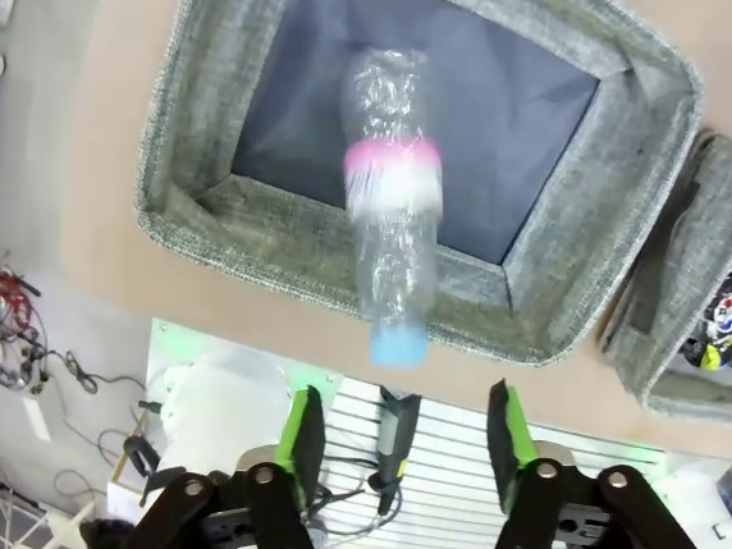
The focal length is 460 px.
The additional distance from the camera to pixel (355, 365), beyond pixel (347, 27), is 11.8 cm.
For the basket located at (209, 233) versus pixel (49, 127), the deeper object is pixel (49, 127).
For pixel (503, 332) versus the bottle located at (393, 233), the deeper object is pixel (503, 332).
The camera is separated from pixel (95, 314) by 140.2 cm.
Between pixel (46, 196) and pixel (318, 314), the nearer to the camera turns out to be pixel (318, 314).
